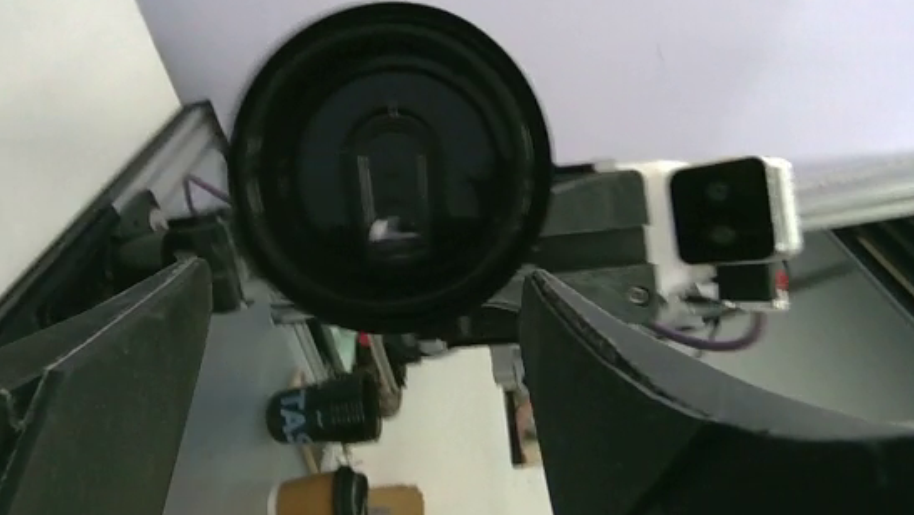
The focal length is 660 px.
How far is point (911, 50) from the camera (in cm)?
70.5
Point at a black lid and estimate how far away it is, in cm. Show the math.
Position in the image: (390, 163)
Opposite edges: (390, 4), (390, 331)
Span in the image = 331 - 4 = 327 px
Actual span: about 8.8 cm
Depth = focal length * actual span / span in the image = 660 * 8.8 / 327 = 17.8 cm
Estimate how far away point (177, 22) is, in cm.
76.7
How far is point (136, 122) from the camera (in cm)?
65.5
